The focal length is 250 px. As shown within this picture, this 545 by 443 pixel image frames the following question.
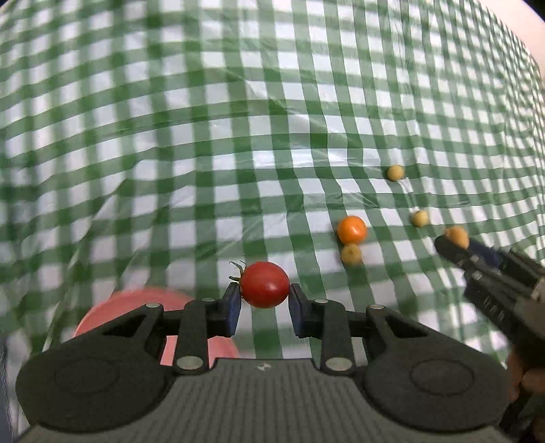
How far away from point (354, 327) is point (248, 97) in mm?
361

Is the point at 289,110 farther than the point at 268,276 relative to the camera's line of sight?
Yes

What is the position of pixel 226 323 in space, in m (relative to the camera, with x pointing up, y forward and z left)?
(-0.038, 0.094, 0.016)

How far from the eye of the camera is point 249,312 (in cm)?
26.9

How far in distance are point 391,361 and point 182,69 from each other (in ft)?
1.363

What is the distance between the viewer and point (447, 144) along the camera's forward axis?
1.303 ft

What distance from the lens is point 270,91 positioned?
354 millimetres

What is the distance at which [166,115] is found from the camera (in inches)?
13.61

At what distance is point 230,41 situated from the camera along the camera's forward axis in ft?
1.036

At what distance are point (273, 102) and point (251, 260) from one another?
9.53 inches

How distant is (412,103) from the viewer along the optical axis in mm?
397

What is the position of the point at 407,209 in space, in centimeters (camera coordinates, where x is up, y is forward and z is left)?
(2.9, 36.7, -23.1)

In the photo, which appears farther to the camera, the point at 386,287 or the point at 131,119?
the point at 131,119

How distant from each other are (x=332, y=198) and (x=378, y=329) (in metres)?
0.300

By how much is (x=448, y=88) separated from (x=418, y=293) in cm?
45.6

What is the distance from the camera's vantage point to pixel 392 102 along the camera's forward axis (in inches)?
15.63

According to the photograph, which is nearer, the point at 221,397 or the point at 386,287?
the point at 221,397

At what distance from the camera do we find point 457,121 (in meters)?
0.396

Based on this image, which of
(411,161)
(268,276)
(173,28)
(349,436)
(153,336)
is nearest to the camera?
(349,436)

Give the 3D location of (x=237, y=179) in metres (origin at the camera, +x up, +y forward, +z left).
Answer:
(0.069, 0.362, 0.041)

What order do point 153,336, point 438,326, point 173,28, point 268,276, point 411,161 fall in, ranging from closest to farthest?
point 153,336 → point 268,276 → point 438,326 → point 173,28 → point 411,161

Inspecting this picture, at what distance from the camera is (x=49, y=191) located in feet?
0.931

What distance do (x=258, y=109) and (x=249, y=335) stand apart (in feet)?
1.042
